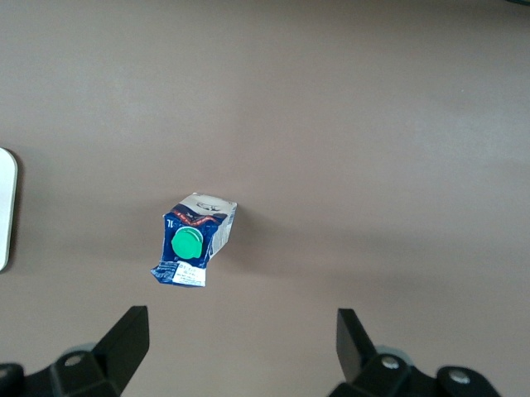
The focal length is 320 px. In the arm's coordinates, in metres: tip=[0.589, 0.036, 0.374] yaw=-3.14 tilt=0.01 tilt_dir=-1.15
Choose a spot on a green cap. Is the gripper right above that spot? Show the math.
Green cap: pixel (186, 243)
Spot straight below the gripper: (259, 211)
Offset right in the picture ≈ -0.074 m
Offset up in the picture ≈ -0.006 m
Picture right, in the arm's axes = (cos(yaw), sin(yaw)) = (cos(-3.14), sin(-3.14)) = (-1.000, -0.002)
Picture up, in the arm's axes = (-sin(yaw), cos(yaw)) = (0.002, -1.000)
Move = offset right × picture right + offset up × picture up = -0.074 × (-1.000, -0.002) + (-0.006) × (0.002, -1.000) = (0.074, 0.006) m
New position = tip + move = (0.589, 0.036) + (0.074, 0.006) = (0.663, 0.042) m
Distance to move = √(0.074² + 0.006²) = 0.074 m
Lined up (within 0.02 m)? 0.074 ≥ 0.02, so no
